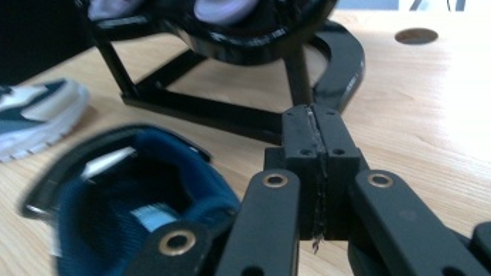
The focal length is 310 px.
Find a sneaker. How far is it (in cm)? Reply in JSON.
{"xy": [31, 113], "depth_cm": 32.0}
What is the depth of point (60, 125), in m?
0.334
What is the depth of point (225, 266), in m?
0.048
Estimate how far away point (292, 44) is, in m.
0.199
